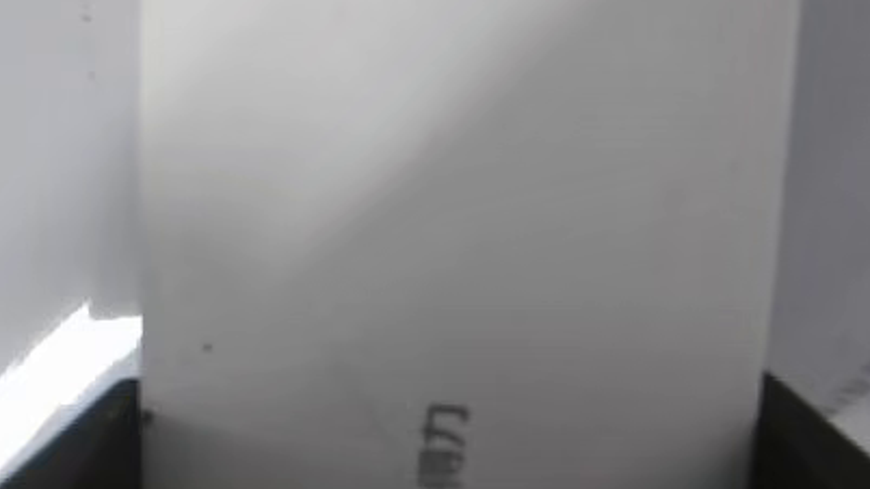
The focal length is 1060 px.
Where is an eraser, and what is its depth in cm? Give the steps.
Position in the image: (466, 176)
Edges: (143, 292), (771, 292)
Size in pixels = 771 - 143 = 628 px
True size ≈ 5.9 cm
Depth = focal length * true size / size in pixels = 1060 * 5.9 / 628 = 10.0 cm
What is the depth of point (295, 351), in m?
0.101
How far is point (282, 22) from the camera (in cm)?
9.5
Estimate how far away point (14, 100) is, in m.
0.145
